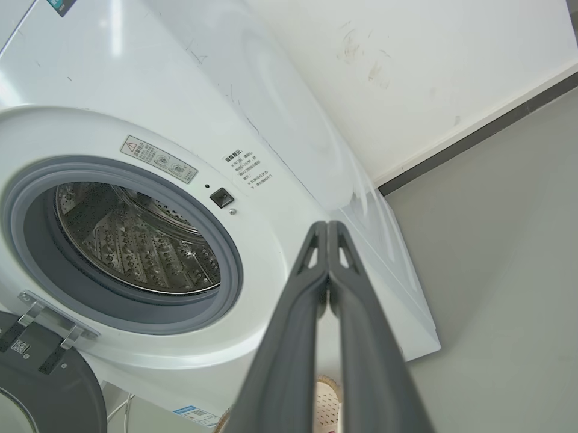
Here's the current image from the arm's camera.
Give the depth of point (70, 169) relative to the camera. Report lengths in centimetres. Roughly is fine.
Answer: Point (70, 169) lies at roughly 38 cm from the camera.
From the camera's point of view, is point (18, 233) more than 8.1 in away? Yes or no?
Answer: yes
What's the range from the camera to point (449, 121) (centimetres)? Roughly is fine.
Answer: From where the picture was taken, point (449, 121) is about 85 cm away.
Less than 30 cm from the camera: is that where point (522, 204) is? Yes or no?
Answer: no
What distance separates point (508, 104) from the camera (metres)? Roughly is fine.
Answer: The camera is separated from point (508, 104) by 0.79 m.
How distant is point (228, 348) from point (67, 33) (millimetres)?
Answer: The estimated distance from point (228, 348) to point (67, 33) is 511 mm.
